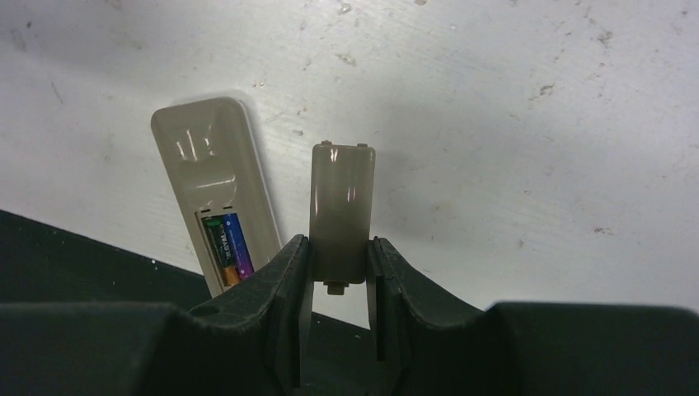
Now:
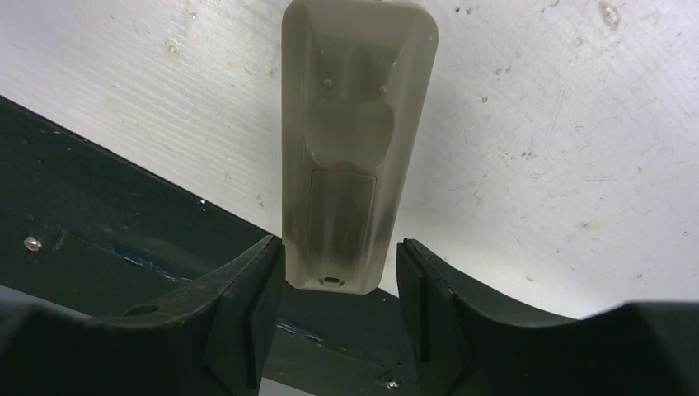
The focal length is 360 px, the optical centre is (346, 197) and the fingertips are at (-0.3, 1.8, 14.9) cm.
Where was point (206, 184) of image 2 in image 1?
[151, 246]
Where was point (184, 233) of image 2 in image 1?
[148, 292]
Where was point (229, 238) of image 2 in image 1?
[179, 288]
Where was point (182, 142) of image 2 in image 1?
[127, 218]
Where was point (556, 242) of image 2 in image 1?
[425, 230]
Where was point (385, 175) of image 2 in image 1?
[243, 203]
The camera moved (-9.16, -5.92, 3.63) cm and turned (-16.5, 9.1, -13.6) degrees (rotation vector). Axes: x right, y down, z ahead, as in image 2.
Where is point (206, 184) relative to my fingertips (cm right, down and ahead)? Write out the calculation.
Match in image 1: (151, 246)
Lens distortion: small
Corrected for the turn = (151, 246) rotated by (16.5, -9.1, 13.6) degrees = (70, 81)
Disparity in x = 70 - 206 = -136 px
Pixels from centre = 70 - 346 = -276 px
Depth = (focal length * move right - pixels from centre * move ahead) / disparity = (360 * (-9.16) - (-276) * 3.63) / (-136) = (-3297.6 - (-1001.88)) / (-136) = -2295.72 / (-136) = 16.9 cm
Right of the camera = (x - centre x) * depth / focal length = (206 - 346) * 16.9 / 360 = -6.6 cm
Down from the camera = (y - centre y) * depth / focal length = (184 - 197) * 16.9 / 360 = -0.6 cm
Offset = (right, down, depth) - fingertips = (-6.6, -0.6, 16.9) - (-0.3, 1.8, 14.9) = (-6.3, -2.4, 2.0) cm
Between the fingers? no
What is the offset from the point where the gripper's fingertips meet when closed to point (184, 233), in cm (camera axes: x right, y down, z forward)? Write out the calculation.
Match in image 1: (148, 292)
Lens distortion: small
Corrected for the turn = (148, 292) rotated by (16.5, -9.1, 13.6) degrees = (64, 131)
Disparity in x = 64 - 184 = -120 px
Pixels from centre = 64 - 346 = -282 px
Depth = (focal length * move right - pixels from centre * move ahead) / disparity = (360 * (-9.16) - (-282) * 3.63) / (-120) = (-3297.6 - (-1023.66)) / (-120) = -2273.94 / (-120) = 18.9 cm
Right of the camera = (x - centre x) * depth / focal length = (184 - 346) * 18.9 / 360 = -8.5 cm
Down from the camera = (y - centre y) * depth / focal length = (233 - 197) * 18.9 / 360 = 1.9 cm
Offset = (right, down, depth) - fingertips = (-8.5, 1.9, 18.9) - (-0.3, 1.8, 14.9) = (-8.2, 0.1, 4.0) cm
Between the fingers? no
